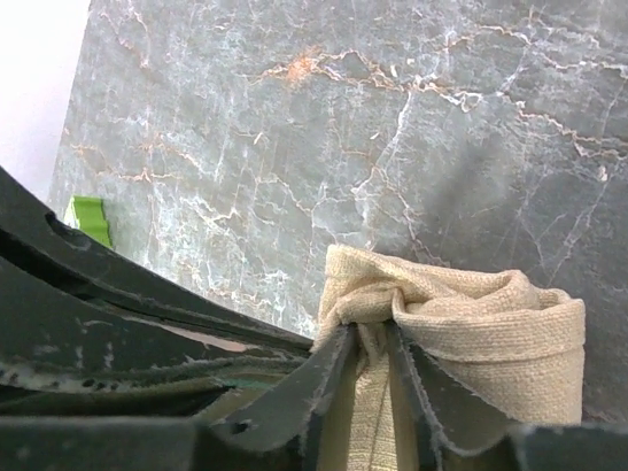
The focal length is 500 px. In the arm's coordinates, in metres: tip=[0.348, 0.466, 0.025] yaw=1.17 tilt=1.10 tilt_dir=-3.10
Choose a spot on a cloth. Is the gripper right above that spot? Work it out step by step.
Cloth: pixel (498, 326)
Where the gripper would land: (371, 333)
Gap right in the image: about 0.048 m
Gap up in the image: about 0.004 m
Image right, in the arm's axes = (cos(yaw), sin(yaw)) = (cos(1.17), sin(1.17)) = (0.390, 0.921)
Image up, in the arm's axes = (-sin(yaw), cos(yaw)) = (-0.921, 0.390)
Move = gap right * image right + gap up * image up = 0.048 * (0.390, 0.921) + 0.004 * (-0.921, 0.390) = (0.015, 0.046) m
Goal = tip + move = (0.348, 0.466) + (0.015, 0.046) = (0.363, 0.512) m
Distance to move = sqrt(0.015^2 + 0.046^2) = 0.048 m
Lined up (within 0.02 m)? 0.048 >= 0.02, so no
